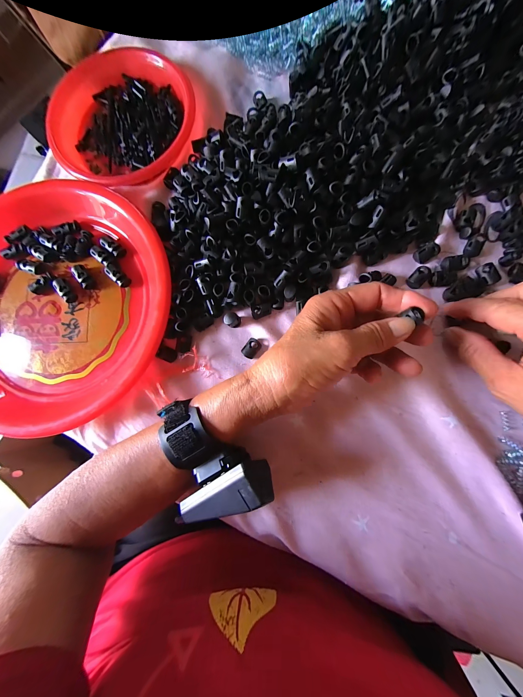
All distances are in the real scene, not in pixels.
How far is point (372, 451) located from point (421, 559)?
0.090 meters

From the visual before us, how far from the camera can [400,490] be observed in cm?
21.1

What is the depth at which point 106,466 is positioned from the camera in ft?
0.607

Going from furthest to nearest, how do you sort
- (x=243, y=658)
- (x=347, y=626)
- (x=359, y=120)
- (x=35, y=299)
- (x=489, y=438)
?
(x=35, y=299), (x=359, y=120), (x=489, y=438), (x=347, y=626), (x=243, y=658)

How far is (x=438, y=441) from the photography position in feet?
0.700

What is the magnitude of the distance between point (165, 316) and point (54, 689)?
233 mm

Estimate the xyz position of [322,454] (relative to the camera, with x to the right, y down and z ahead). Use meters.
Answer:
(0.056, 0.098, 0.222)

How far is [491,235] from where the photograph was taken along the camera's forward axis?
0.770 feet

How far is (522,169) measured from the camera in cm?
22.2

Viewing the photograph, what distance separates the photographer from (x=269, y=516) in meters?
0.213

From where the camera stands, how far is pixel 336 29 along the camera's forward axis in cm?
24.8

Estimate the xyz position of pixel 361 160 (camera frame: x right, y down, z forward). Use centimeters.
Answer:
(9.2, -17.3, 22.1)

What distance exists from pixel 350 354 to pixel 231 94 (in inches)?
12.89

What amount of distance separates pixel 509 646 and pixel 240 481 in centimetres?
24.9

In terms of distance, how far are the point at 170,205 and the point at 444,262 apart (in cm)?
28.5

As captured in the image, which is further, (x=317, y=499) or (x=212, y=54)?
(x=212, y=54)

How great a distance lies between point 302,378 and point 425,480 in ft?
0.527

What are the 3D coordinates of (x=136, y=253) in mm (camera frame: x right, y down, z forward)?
(-136, -104, 263)

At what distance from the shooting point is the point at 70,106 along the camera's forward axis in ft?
0.891

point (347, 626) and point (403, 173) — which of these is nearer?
point (347, 626)

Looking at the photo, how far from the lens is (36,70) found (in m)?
0.961

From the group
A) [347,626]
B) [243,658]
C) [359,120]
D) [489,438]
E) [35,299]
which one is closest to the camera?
[243,658]

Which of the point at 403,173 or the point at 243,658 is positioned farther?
the point at 403,173
